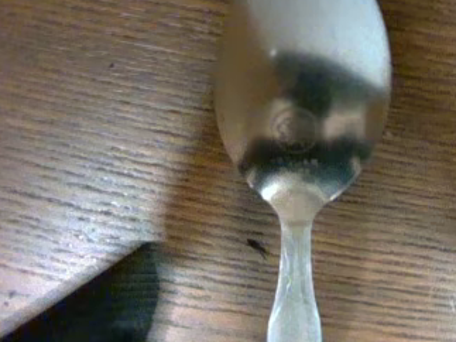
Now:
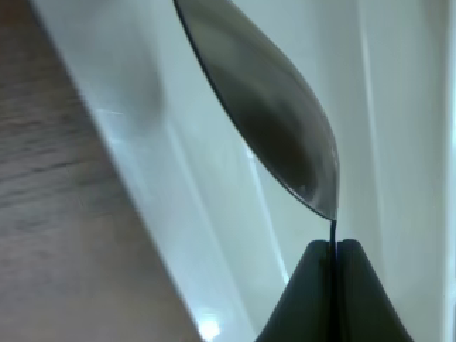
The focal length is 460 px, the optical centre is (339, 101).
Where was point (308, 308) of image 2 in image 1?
on the gripper
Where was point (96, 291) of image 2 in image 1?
out of view
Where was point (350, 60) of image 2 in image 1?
out of view
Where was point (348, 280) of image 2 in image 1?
on the gripper
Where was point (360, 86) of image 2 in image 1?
out of view
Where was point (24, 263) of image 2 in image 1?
out of view
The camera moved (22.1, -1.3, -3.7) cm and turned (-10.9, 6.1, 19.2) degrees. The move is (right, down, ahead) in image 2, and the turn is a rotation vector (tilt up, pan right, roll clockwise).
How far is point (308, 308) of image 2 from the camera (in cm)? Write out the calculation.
In image 1: it moves with the camera, so can't triangulate
Estimated depth ≈ 6.5 cm
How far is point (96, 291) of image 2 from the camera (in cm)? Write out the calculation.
In image 1: out of view, so can't triangulate
Estimated depth ≈ 20.6 cm
